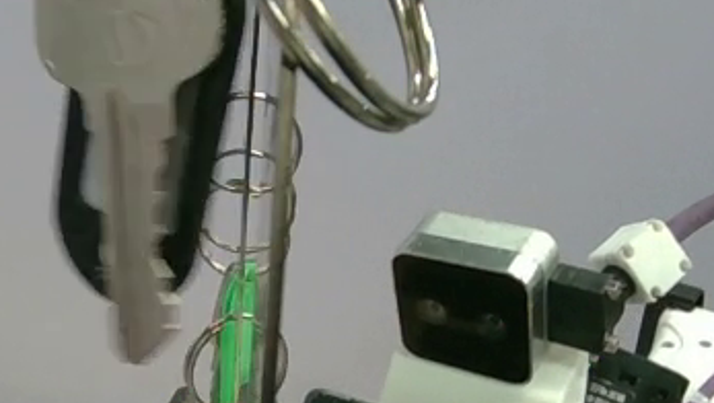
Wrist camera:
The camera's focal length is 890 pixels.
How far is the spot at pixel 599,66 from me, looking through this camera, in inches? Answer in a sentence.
The camera is separated from the spot at pixel 599,66 by 29.5 inches.
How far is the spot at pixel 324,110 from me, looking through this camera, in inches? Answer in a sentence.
The camera is separated from the spot at pixel 324,110 by 31.3 inches.
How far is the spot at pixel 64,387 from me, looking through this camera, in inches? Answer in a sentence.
The camera is separated from the spot at pixel 64,387 by 36.2 inches.
